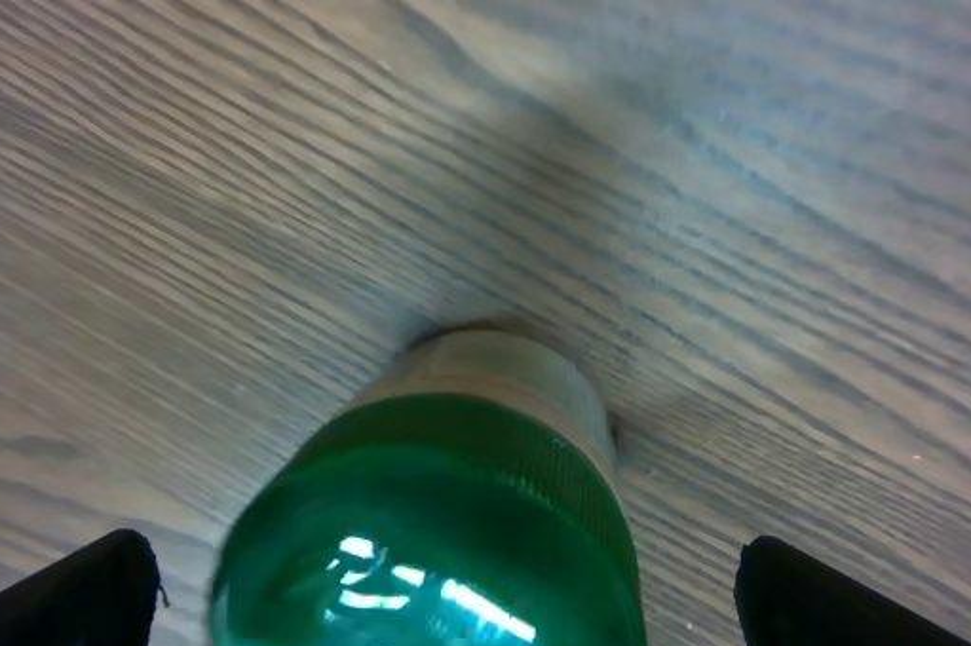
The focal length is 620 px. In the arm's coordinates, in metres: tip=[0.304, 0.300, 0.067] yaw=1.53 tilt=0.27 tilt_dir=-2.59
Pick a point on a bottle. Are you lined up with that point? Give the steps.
Bottle: at (428, 559)
Going straight down, the gripper lands at: (449, 564)
Offset right in the image ≈ 0.000 m
Offset up in the image ≈ 0.009 m
Image right, in the arm's axes = (cos(yaw), sin(yaw)) = (cos(1.53), sin(1.53)) = (0.041, 0.999)
Image up, in the arm's axes = (-sin(yaw), cos(yaw)) = (-0.999, 0.041)
Move = offset right × image right + offset up × image up = 0.000 × (0.041, 0.999) + 0.009 × (-0.999, 0.041) = (-0.009, 0.000) m
Goal = tip + move = (0.304, 0.300) + (-0.009, 0.000) = (0.295, 0.300) m
Distance to move = √((-0.009)² + 0.000²) = 0.009 m
Lined up (within 0.02 m)? 0.009 < 0.02, so yes
